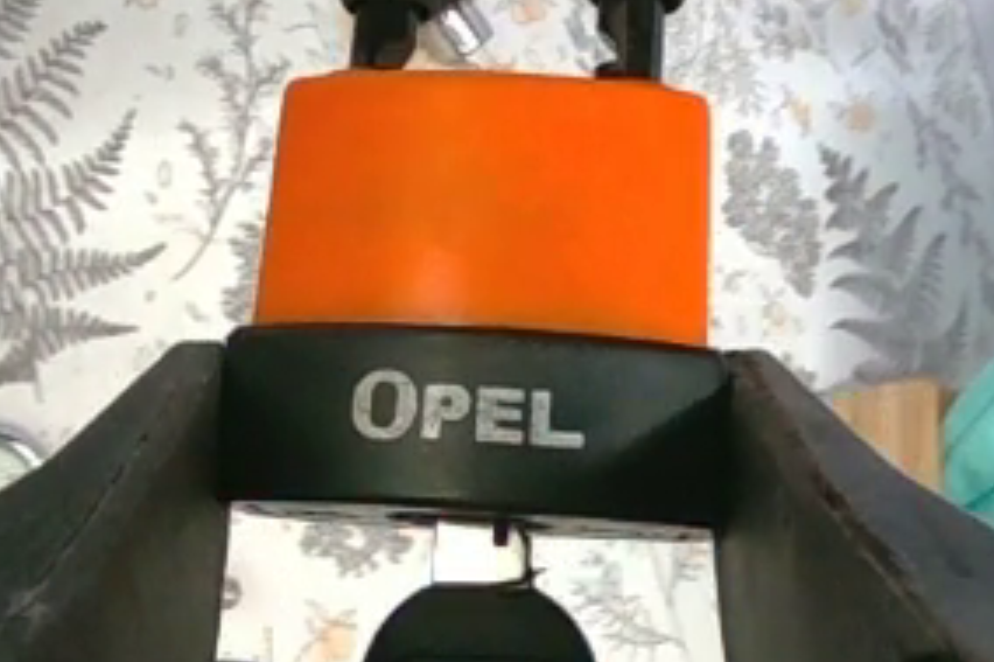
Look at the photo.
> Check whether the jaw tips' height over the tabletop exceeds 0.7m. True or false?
False.
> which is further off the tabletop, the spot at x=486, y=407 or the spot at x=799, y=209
The spot at x=486, y=407.
